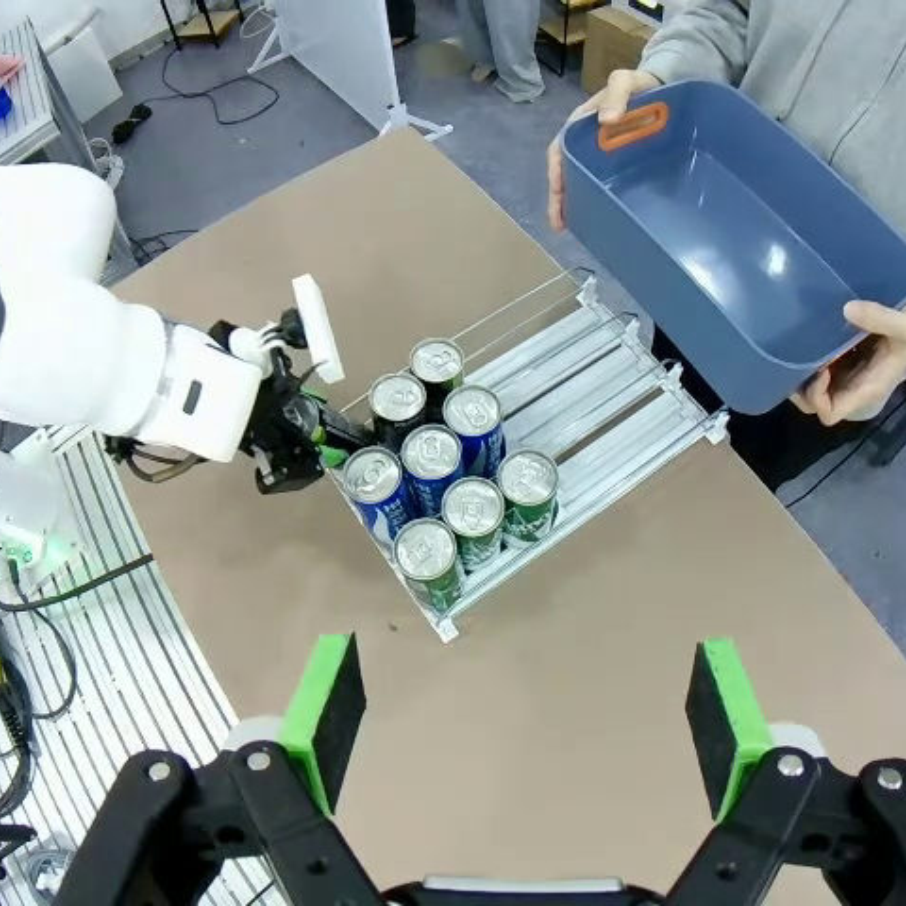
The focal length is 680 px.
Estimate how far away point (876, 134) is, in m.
0.48
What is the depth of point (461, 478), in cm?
56.4
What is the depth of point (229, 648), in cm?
64.2
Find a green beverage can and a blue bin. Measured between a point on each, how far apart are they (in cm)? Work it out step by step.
Green beverage can: at (474, 504), depth ≈ 55.5 cm
Blue bin: at (735, 236), depth ≈ 58.0 cm
Offset in the image plane ≈ 33.9 cm
Depth offset = 58.0 - 55.5 = 2.5 cm
Total distance = √(offset in the image plane² + depth offset²) = √(33.9² + 2.5²) = 34.0 cm
